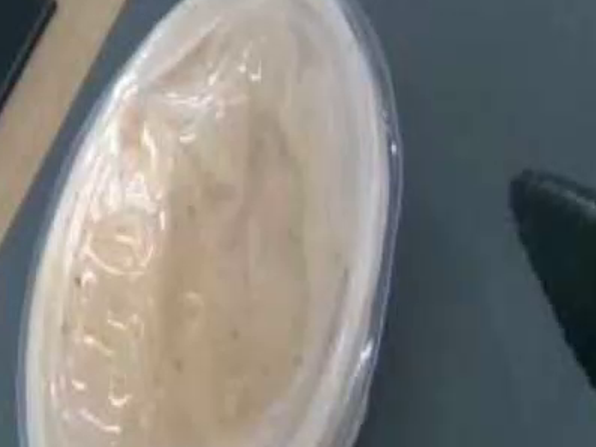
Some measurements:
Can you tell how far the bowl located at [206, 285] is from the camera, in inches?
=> 11.4 inches
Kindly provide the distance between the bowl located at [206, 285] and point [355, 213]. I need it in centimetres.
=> 8.7 centimetres
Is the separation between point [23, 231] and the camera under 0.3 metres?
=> no
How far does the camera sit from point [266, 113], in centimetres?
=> 29.4 centimetres
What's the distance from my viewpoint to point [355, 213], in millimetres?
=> 225 millimetres
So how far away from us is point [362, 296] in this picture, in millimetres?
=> 207 millimetres
